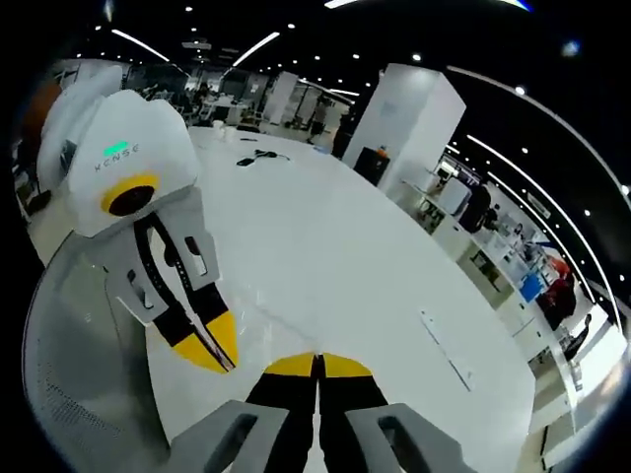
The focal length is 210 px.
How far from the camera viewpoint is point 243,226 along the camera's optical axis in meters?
0.490

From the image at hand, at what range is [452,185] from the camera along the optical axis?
189.8 centimetres

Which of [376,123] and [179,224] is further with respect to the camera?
[376,123]

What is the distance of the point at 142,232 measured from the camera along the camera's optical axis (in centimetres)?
10.0

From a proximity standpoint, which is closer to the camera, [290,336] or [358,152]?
[290,336]

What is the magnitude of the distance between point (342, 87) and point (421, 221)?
445.2 centimetres

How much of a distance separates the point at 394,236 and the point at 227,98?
17.188ft

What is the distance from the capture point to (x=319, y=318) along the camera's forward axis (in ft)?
1.223

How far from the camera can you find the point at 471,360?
417 mm

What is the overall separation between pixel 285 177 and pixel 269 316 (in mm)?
658

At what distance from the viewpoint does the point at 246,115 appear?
4627 millimetres

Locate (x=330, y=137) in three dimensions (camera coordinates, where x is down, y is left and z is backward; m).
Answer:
(-3.459, -0.402, -5.475)

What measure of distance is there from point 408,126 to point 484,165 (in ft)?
12.637

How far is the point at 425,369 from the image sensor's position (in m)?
0.356

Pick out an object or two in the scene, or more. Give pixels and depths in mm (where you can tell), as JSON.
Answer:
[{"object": "mesh chair", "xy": [69, 384]}, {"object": "bag", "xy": [264, 313], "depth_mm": 335}, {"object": "white table", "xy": [345, 236], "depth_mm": 639}, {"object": "thin strip", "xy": [446, 347], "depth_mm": 427}]

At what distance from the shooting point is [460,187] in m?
1.821

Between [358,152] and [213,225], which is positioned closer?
[213,225]

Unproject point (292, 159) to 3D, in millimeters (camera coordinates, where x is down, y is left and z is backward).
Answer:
(-549, 144, -1111)
